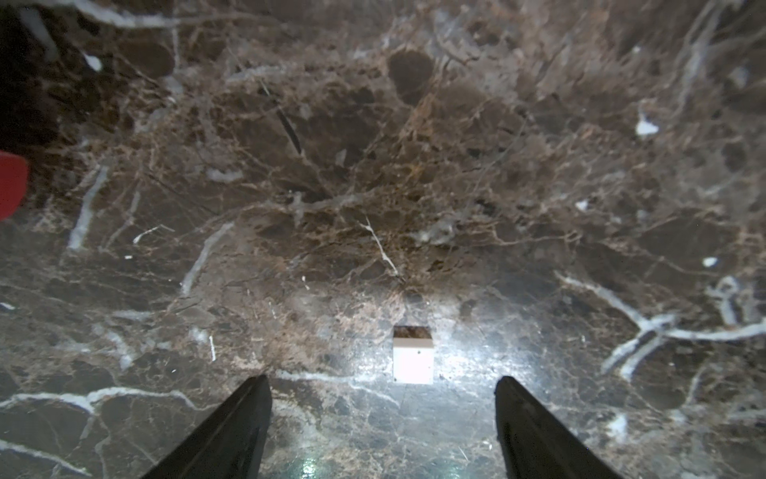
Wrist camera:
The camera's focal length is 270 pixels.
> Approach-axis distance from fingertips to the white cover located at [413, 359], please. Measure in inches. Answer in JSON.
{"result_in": 0.7}
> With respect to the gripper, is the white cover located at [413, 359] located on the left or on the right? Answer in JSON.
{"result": "right"}
